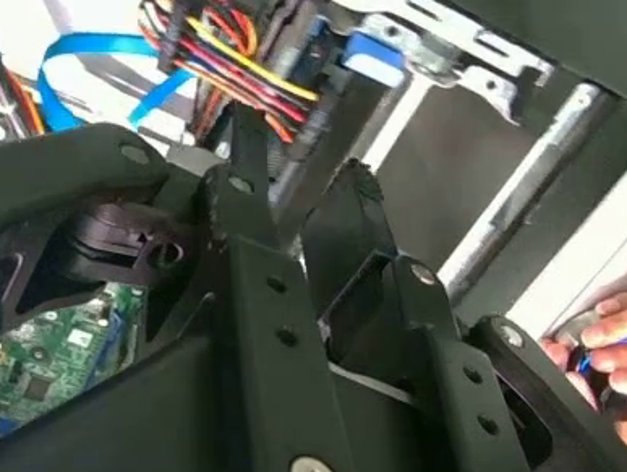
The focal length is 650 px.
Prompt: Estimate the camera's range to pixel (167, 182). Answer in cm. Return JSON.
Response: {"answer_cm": 11}

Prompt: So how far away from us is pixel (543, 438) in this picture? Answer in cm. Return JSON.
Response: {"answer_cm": 11}

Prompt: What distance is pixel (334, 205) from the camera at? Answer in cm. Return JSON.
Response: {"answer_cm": 15}

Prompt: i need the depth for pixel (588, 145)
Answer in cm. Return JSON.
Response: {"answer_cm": 19}

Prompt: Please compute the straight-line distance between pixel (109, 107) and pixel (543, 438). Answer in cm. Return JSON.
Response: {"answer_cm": 30}

